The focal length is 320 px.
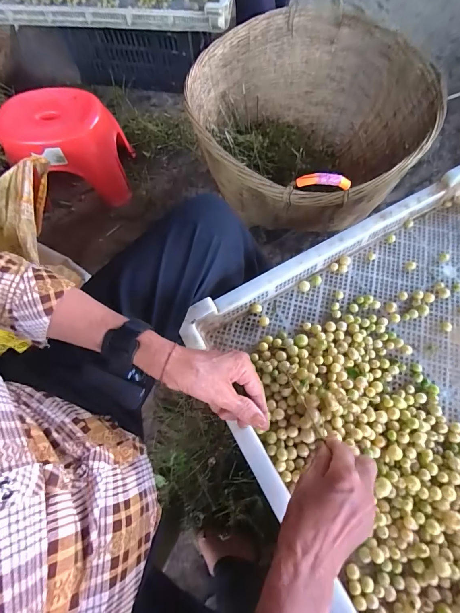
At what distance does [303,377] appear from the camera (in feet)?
1.429

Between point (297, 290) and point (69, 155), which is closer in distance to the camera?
point (297, 290)

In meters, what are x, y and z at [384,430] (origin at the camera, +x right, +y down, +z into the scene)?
(0.212, 0.169, 0.429)

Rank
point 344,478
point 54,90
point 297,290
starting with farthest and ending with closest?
point 54,90, point 297,290, point 344,478

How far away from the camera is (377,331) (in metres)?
0.483

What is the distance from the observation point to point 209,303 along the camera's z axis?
1.500 ft

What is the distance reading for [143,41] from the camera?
104.3cm

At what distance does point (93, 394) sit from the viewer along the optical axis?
1.213 ft

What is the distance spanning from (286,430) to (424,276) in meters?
0.350

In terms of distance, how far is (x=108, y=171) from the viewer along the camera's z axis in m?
0.921

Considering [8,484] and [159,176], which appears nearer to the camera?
[8,484]

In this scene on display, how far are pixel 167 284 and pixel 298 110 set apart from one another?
3.275 ft

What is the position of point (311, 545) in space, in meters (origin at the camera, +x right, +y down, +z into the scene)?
(0.069, 0.199, 0.269)

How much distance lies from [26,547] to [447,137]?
167.8 centimetres

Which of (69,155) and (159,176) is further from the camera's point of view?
(159,176)

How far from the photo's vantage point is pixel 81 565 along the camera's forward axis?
0.847ft

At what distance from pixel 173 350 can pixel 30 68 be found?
1570 millimetres

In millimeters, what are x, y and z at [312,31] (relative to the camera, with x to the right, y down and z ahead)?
(235, -779, 868)

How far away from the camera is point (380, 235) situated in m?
0.549

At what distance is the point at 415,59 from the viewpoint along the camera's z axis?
83.8cm

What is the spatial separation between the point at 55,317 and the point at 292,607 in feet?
1.054

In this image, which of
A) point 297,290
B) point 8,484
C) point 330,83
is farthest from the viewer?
point 330,83

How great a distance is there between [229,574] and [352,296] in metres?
0.485
